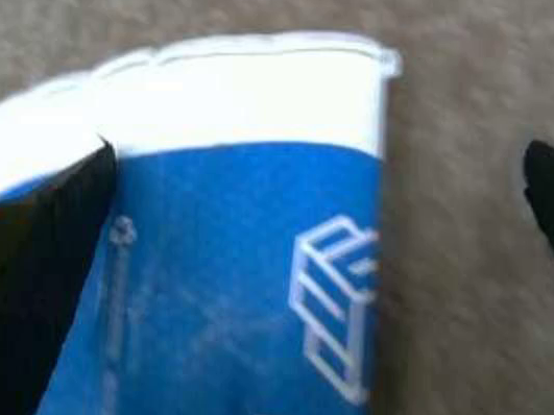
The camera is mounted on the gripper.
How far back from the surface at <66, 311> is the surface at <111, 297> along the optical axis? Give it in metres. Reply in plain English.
The surface at <111, 297> is more remote from the camera than the surface at <66, 311> by 0.023 m.
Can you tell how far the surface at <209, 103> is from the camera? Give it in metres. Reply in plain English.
The camera sees the surface at <209, 103> at a depth of 0.133 m.
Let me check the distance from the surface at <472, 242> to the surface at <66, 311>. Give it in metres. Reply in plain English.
From the surface at <472, 242> to the surface at <66, 311> it is 0.092 m.
